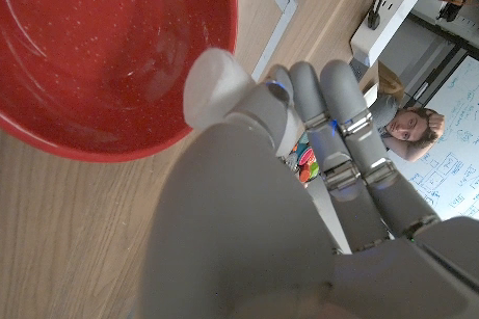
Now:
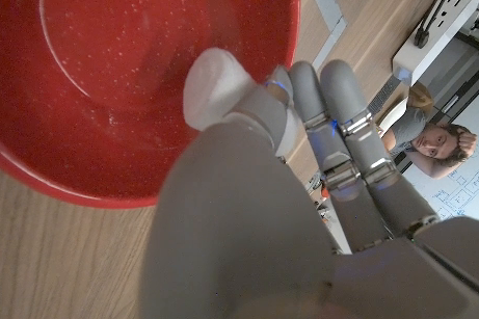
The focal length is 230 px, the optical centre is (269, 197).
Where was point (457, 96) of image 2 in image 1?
[427, 82]
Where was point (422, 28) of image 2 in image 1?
[372, 10]
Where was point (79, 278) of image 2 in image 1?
[57, 249]
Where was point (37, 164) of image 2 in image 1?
[7, 110]
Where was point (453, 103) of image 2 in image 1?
[424, 89]
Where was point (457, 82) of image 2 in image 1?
[427, 70]
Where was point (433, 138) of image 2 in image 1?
[405, 122]
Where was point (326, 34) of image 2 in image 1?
[278, 13]
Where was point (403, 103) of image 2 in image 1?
[374, 89]
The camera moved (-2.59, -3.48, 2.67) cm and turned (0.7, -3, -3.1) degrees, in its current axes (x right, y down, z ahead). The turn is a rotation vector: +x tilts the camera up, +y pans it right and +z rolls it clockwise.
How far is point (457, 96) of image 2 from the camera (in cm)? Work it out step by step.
In image 1: (427, 82)
Lens distortion: small, but non-square pixels can throw off triangulation
Estimated depth ≈ 157.4 cm
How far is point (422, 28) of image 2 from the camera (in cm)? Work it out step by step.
In image 1: (372, 10)
Lens distortion: small, but non-square pixels can throw off triangulation
Estimated depth ≈ 36.4 cm
